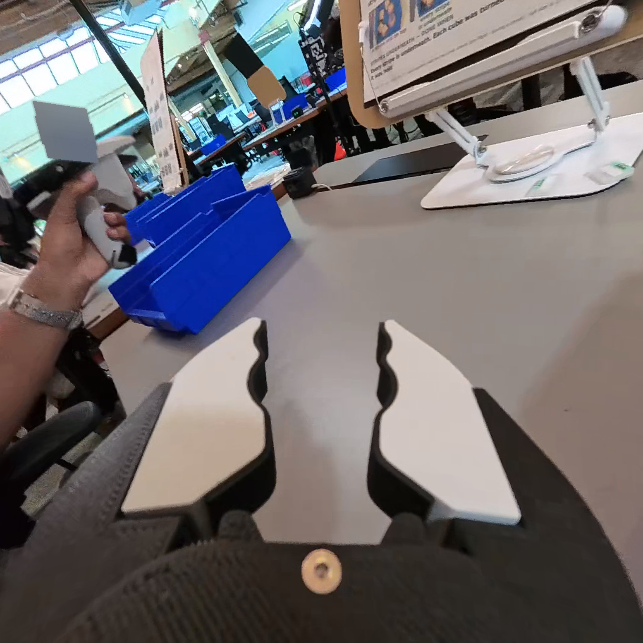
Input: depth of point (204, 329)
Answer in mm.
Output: 531
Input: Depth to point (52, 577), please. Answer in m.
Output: 0.050
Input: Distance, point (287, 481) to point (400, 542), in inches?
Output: 8.4
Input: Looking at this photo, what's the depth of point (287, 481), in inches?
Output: 9.7
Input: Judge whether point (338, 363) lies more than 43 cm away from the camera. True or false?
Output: false
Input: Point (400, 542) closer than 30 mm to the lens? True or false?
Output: false
